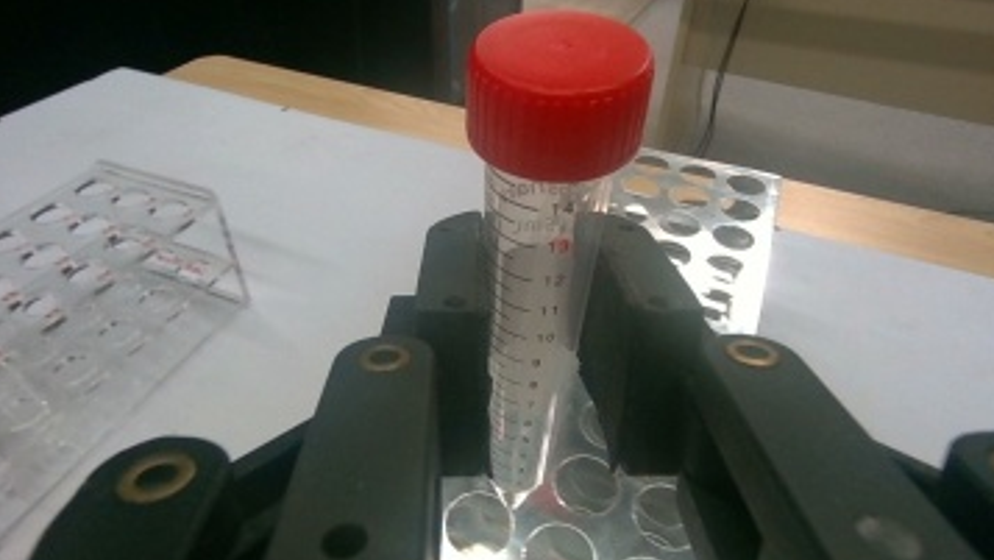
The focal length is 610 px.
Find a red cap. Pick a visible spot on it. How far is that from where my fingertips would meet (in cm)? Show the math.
Where the fingertips would meet: at (537, 305), depth: about 11.2 cm
Red cap: at (561, 65), depth: about 5.9 cm
Forward = object depth - fingertip depth = 5.9 - 11.2 = -5.3 cm
Right of the fingertips: about -0.2 cm
Down from the fingertips: about -2.7 cm
Distance = sqrt(forward^2 + right^2 + down^2) = sqrt((-5.3)^2 + (-0.2)^2 + (-2.7)^2) = 6.0 cm
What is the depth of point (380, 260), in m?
0.37
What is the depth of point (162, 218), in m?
0.28
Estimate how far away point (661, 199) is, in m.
0.29
